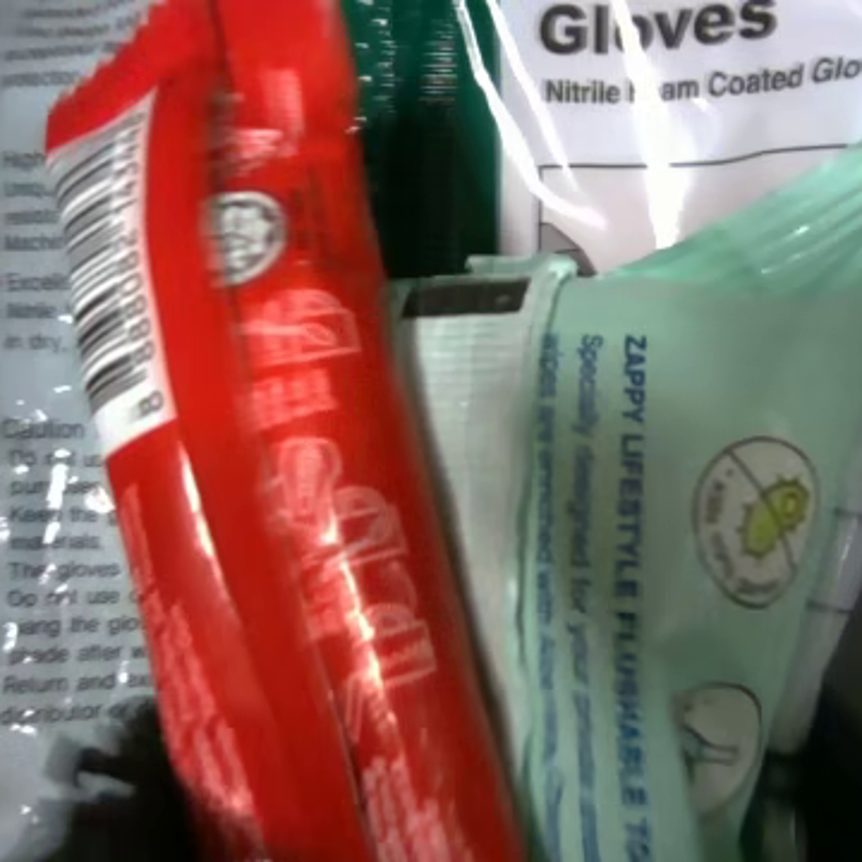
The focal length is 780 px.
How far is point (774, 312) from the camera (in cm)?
6.8
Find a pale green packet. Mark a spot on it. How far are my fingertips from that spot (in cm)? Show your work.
Where the fingertips would meet: at (526, 708), depth ≈ 9.5 cm
Pale green packet: at (709, 348), depth ≈ 6.5 cm
Forward = object depth - fingertip depth = 6.5 - 9.5 = -3.0 cm
Right of the fingertips ≈ 1.6 cm
Down from the fingertips ≈ -4.1 cm
Straight-line distance = sqrt(forward^2 + right^2 + down^2) = sqrt((-3.0)^2 + 1.6^2 + (-4.1)^2) = 5.3 cm
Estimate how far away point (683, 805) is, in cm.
6.4
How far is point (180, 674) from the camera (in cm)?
6.2
